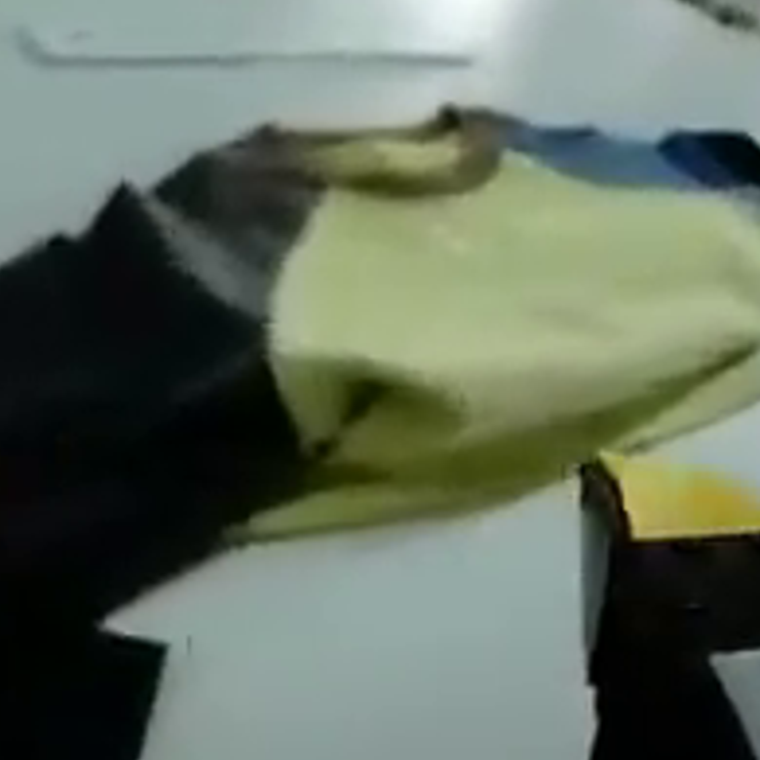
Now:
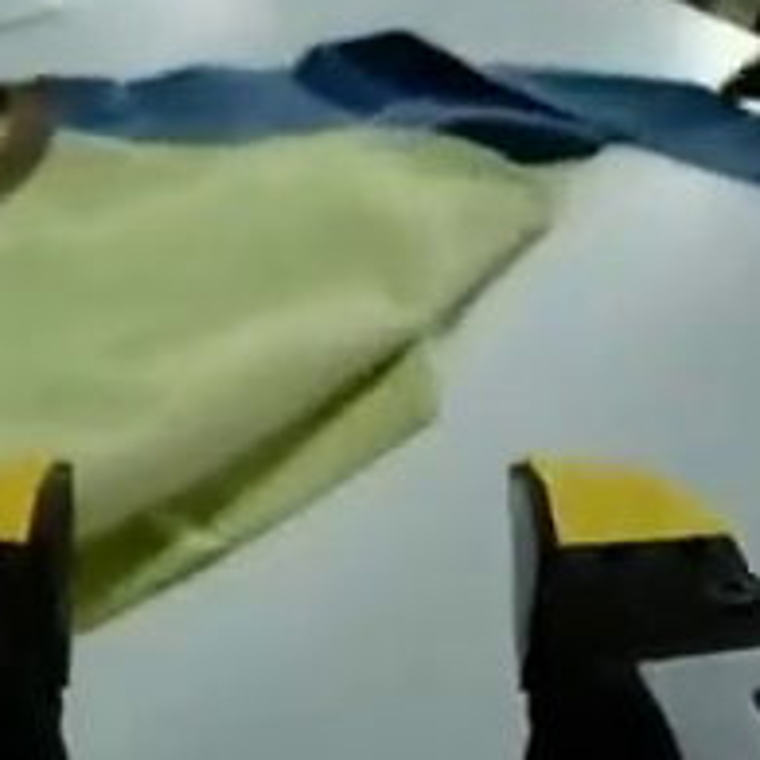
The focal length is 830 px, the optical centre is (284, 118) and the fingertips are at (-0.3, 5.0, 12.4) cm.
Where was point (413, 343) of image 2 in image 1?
[756, 347]
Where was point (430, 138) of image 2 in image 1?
out of view
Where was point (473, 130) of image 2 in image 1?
out of view
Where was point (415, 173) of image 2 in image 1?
out of view
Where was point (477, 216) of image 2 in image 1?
out of view
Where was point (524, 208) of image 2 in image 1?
out of view
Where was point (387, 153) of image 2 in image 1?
[739, 218]
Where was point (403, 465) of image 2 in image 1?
[742, 426]
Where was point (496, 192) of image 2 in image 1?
out of view
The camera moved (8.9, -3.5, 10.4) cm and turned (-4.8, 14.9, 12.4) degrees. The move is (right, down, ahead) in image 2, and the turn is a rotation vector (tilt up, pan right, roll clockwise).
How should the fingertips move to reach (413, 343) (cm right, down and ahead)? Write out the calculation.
Same point in image 1: (756, 347)
Lens distortion: too large to triangulate
Depth: about 24.6 cm
Right of the camera: about 4.0 cm
Down from the camera: about 6.9 cm
From the fingertips = (right, down, depth) - fingertips = (4.0, 6.9, 24.6) - (-0.3, 5.0, 12.4) = (4.3, 1.9, 12.2) cm
Between the fingers? no
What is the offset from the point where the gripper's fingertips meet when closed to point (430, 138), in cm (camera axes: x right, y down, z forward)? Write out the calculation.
Same point in image 1: out of view, so can't triangulate
Depth: about 31.9 cm
Right of the camera = (x - centre x) * depth / focal length = (430 - 284) * 31.9 / 830 = 5.6 cm
Down from the camera = (y - centre y) * depth / focal length = (138 - 118) * 31.9 / 830 = 0.8 cm
From the fingertips = (right, down, depth) - fingertips = (5.6, 0.8, 31.9) - (-0.3, 5.0, 12.4) = (5.9, -4.2, 19.5) cm
Between the fingers? no
